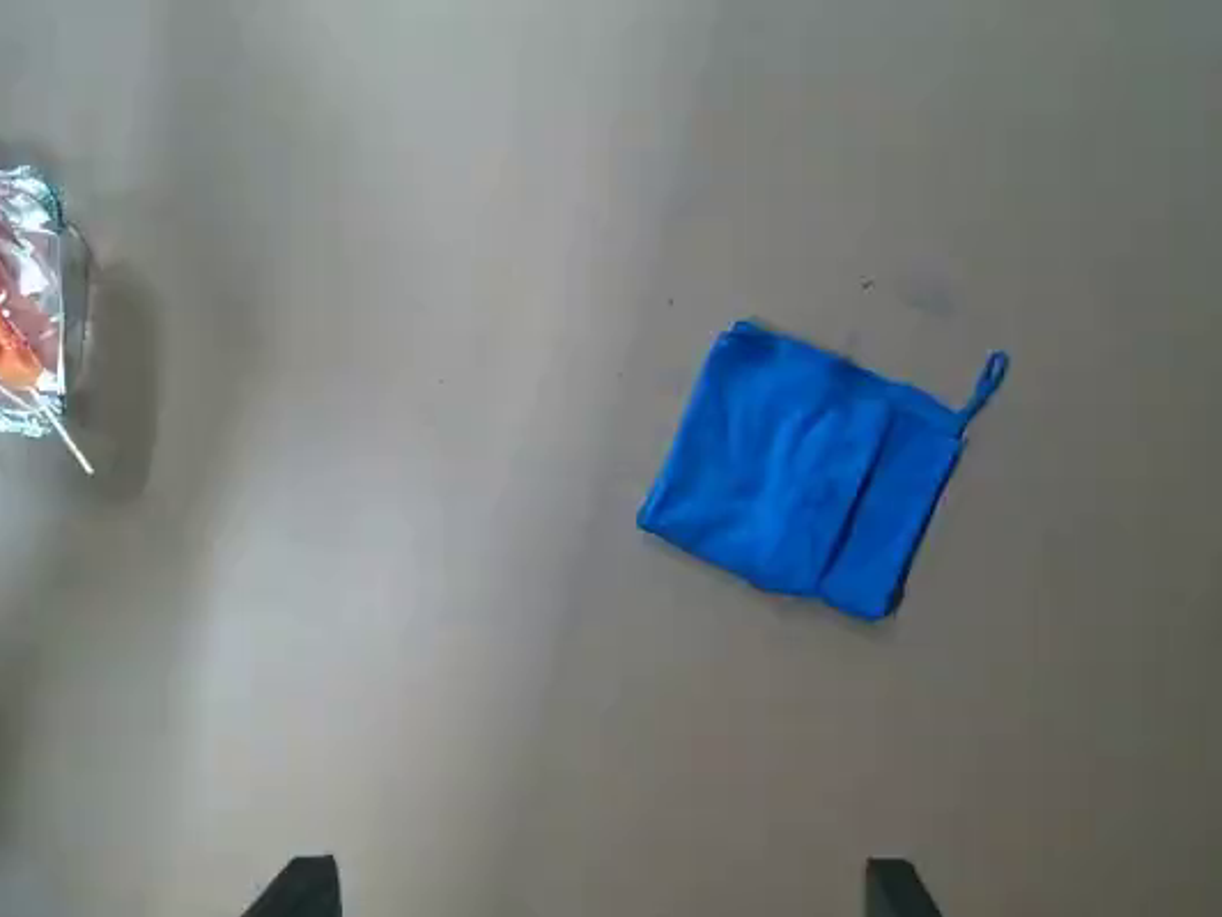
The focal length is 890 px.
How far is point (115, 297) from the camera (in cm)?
56.9
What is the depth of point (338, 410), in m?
0.58
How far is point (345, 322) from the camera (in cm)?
56.7
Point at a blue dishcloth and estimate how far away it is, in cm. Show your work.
Pixel: (809, 465)
Edges: (696, 388), (938, 494)
Span in the image = √((938 − 696)² + (494 − 388)²) = 264 px
Real span ≈ 16.9 cm
Depth = focal length × real span ÷ span in the image = 890 × 16.9 ÷ 264 = 57.0 cm
